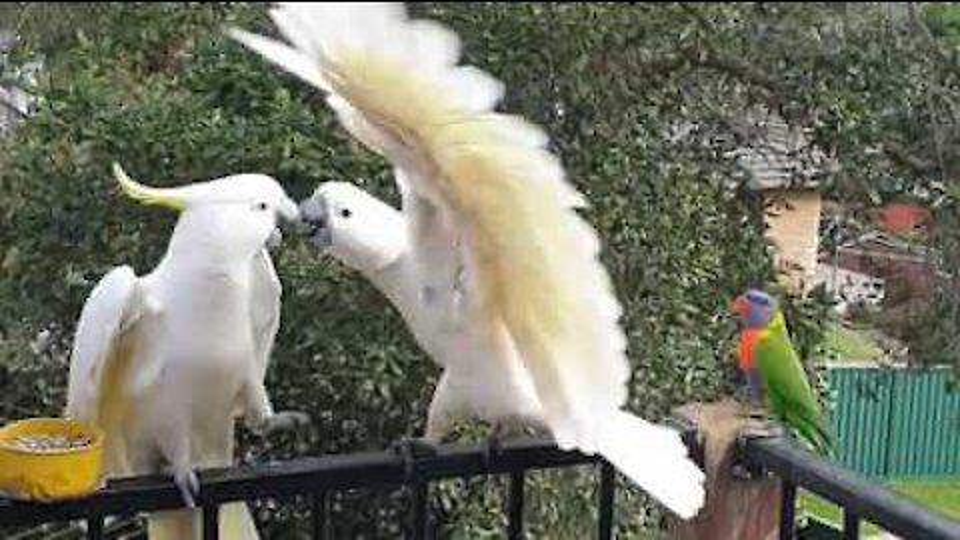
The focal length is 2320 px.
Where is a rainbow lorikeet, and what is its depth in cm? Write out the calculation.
Location: (777, 369)
Opposite edges: (743, 295), (819, 451)
Span in pixels = sqrt((819 - 743)**2 + (451 - 295)**2) = 174 px
Physical span ~ 23.0 cm
Distance = focal length * physical span / span in pixels = 2320 * 23.0 / 174 = 306.7 cm
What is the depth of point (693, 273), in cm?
371.2
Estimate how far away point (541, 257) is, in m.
2.131
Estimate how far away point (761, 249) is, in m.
3.824
